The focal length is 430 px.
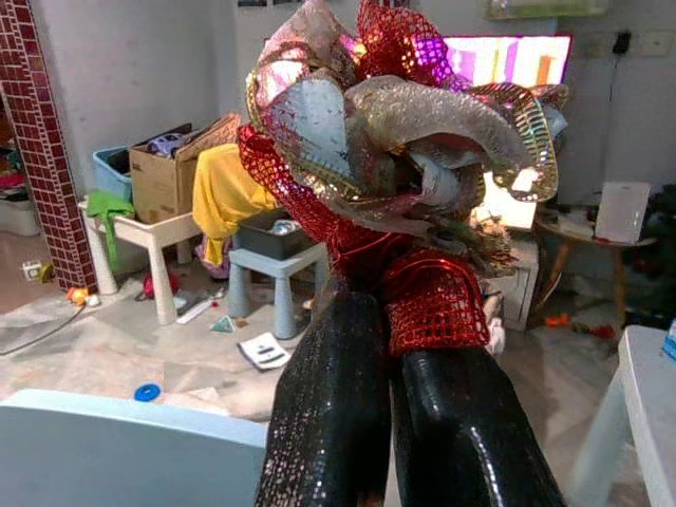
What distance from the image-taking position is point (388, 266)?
0.077 metres

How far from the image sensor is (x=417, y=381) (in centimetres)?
6.2

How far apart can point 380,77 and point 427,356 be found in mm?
47

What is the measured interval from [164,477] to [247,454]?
0.087m

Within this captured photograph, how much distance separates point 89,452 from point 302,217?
0.403 m

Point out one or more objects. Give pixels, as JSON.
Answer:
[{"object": "red-and-gold mesh ribbon", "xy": [433, 302]}]

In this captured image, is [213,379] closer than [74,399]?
No

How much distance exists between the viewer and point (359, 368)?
2.37 inches

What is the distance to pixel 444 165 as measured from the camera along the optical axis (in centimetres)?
6.9

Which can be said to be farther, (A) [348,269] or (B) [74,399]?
(B) [74,399]

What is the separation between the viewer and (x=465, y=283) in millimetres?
70

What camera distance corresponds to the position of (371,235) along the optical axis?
0.259 feet

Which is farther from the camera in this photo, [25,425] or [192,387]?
[192,387]

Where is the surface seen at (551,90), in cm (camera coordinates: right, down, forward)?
(3.8, -2.8, 7.5)

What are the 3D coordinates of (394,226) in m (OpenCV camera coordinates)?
(0.010, -0.004, 0.075)

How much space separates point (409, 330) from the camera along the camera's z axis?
6.8 centimetres

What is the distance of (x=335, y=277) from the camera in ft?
0.264

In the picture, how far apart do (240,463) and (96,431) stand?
0.438 ft
